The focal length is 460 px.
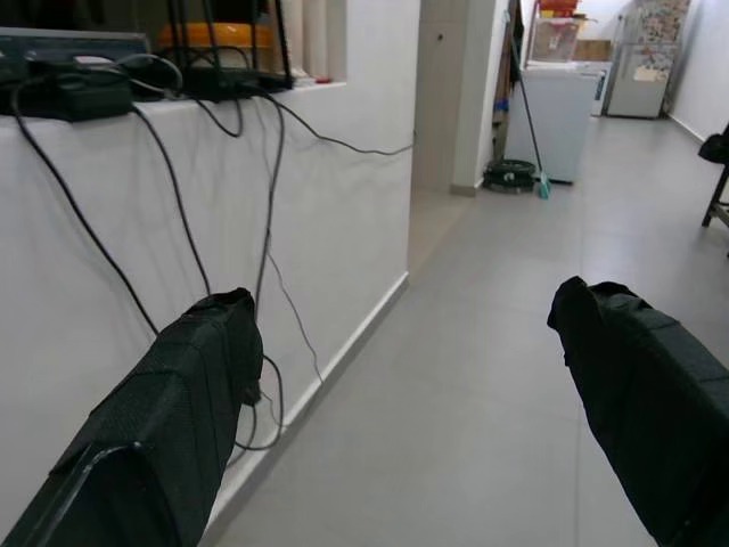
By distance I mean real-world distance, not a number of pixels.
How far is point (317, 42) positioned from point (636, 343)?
3.385ft

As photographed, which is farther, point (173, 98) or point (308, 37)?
point (308, 37)

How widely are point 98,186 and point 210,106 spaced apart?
0.709 feet

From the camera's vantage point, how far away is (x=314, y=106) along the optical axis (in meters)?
0.952

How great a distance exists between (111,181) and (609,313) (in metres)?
0.602

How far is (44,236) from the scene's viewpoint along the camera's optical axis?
505 millimetres

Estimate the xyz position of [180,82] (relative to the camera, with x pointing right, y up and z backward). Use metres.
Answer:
(-0.257, 0.263, -0.656)

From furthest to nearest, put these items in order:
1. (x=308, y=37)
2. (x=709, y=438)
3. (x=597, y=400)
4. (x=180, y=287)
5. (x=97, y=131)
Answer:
1. (x=308, y=37)
2. (x=180, y=287)
3. (x=97, y=131)
4. (x=597, y=400)
5. (x=709, y=438)

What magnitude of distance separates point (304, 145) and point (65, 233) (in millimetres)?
515

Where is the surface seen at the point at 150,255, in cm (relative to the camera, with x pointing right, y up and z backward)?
(-28.9, 1.8, -63.7)

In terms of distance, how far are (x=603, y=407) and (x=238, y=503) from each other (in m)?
1.037

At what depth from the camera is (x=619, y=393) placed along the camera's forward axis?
0.260ft

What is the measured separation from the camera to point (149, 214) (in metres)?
0.622

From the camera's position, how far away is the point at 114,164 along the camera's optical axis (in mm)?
563

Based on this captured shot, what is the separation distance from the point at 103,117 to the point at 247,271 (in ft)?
1.232

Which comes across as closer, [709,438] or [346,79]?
[709,438]

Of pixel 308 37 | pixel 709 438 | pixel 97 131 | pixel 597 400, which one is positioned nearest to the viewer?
pixel 709 438

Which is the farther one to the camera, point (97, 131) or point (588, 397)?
point (97, 131)

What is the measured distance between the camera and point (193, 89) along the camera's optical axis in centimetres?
66.6

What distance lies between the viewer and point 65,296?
0.540 m

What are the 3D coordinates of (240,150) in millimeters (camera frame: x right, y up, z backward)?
(-201, 195, -770)

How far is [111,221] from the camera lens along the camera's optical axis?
0.572m

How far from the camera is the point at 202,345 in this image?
0.079m
